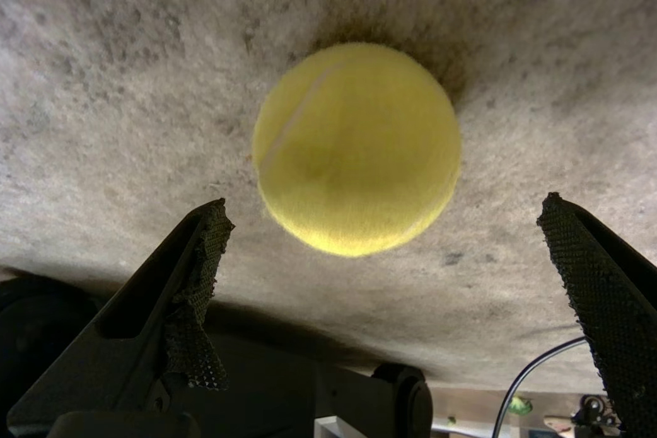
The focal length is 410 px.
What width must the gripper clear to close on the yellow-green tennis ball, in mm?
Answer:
60 mm
